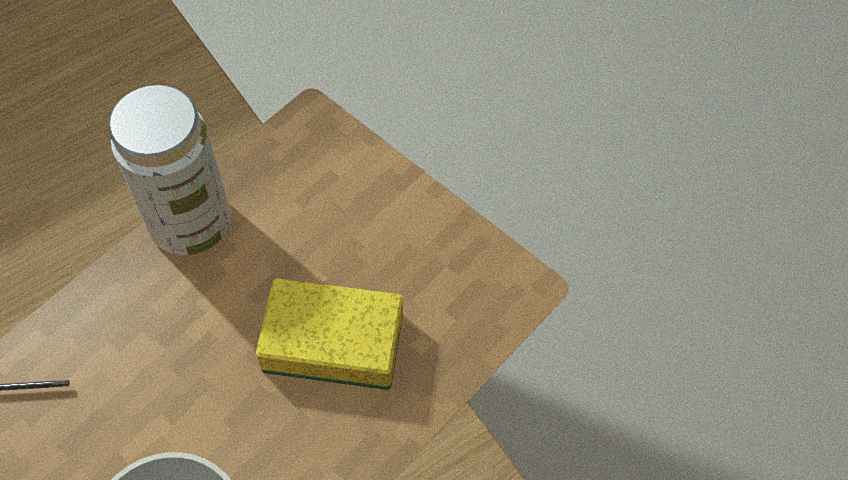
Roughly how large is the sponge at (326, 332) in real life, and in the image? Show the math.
True size ≈ 9.5 cm
Edge pixels: (263, 324), (398, 342)
Size in the image = √((398 − 263)² + (342 − 324)²) = 136 px
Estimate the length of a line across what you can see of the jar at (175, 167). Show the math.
True size ≈ 6.1 cm
Edge pixels: (127, 184), (214, 155)
Size in the image = √((214 − 127)² + (184 − 155)²) = 92 px
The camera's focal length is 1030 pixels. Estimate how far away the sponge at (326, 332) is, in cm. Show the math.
Depth = focal length × true size ÷ size in the image = 1030 × 9.5 ÷ 136 = 71.9 cm
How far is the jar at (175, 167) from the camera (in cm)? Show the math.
Depth = focal length × true size ÷ size in the image = 1030 × 6.1 ÷ 92 = 68.3 cm
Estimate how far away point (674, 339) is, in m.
1.600
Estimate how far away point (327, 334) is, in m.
0.709
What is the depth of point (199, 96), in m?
0.847
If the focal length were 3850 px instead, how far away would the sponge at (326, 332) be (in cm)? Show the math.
Depth = focal length × true size ÷ size in the image = 3850 × 9.5 ÷ 136 = 268.9 cm
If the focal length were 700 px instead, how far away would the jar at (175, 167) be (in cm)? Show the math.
Depth = focal length × true size ÷ size in the image = 700 × 6.1 ÷ 92 = 46.4 cm
